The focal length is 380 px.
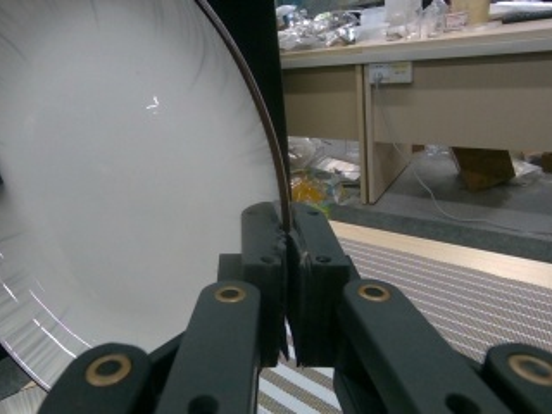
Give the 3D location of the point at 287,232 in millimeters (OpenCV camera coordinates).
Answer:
(3, 6, 95)

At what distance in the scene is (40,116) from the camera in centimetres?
16.0

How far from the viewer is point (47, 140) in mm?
163

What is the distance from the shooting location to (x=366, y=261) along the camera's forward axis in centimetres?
48.2

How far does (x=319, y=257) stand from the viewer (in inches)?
3.16

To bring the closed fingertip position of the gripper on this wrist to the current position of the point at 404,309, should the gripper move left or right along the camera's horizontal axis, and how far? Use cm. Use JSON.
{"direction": "right", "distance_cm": 2.3}

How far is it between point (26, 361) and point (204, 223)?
0.118m

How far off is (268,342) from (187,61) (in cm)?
8.7

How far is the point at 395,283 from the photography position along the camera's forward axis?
44.0cm

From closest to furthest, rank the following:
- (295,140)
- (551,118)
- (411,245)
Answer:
(411,245), (551,118), (295,140)

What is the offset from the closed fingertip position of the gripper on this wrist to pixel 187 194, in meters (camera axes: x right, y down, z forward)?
(-0.034, -0.012, 0.032)

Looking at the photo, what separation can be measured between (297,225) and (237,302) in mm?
34

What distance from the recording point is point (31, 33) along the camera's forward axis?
138mm

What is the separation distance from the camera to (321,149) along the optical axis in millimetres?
2430

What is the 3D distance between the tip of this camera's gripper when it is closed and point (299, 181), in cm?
198.8

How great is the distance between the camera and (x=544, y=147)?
56.79 inches

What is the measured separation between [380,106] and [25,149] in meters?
1.659

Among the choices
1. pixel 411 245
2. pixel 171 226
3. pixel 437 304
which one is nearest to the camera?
pixel 171 226

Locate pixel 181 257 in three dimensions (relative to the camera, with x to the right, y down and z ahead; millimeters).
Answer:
(-40, 22, 157)

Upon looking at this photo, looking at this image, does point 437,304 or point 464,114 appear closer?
point 437,304

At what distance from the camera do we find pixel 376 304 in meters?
0.069

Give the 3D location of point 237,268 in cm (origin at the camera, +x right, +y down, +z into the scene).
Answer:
(-0.9, 1.4, 8.4)

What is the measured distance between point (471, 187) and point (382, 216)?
485mm

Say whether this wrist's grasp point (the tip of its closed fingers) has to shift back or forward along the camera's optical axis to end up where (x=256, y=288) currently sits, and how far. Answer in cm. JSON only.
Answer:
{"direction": "back", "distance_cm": 4.2}

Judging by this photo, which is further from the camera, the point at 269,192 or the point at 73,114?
the point at 73,114

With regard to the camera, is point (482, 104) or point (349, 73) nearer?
point (482, 104)

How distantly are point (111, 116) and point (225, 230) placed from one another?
0.070 m
